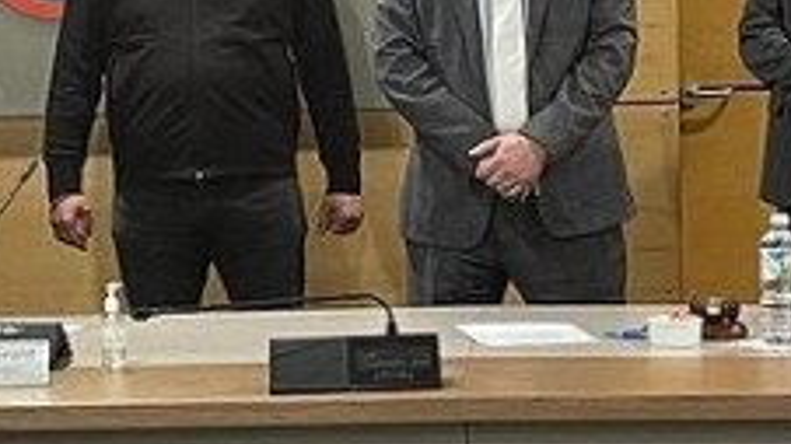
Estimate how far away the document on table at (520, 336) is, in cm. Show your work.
Opposite edges: (461, 334), (593, 335)
Real size across the view ≈ 19.4 cm
Apparent size = √((593 - 461)² + (335 - 334)²) = 132 px
Focal length ≈ 1850 px
Distance from the camera = focal length · real size / apparent size = 1850 · 19.4 / 132 = 271.9 cm
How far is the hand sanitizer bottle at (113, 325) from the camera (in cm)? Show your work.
Opposite edges: (114, 281), (114, 370)
Real size across the view ≈ 12.5 cm
Apparent size = 370 - 281 = 89 px
Distance from the camera = focal length · real size / apparent size = 1850 · 12.5 / 89 = 259.8 cm
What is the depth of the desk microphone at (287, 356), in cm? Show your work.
Opposite edges: (135, 316), (443, 380)
Real size across the view ≈ 39.9 cm
Apparent size = √((443 - 135)² + (380 - 316)²) = 315 px
Distance from the camera = focal length · real size / apparent size = 1850 · 39.9 / 315 = 234.3 cm
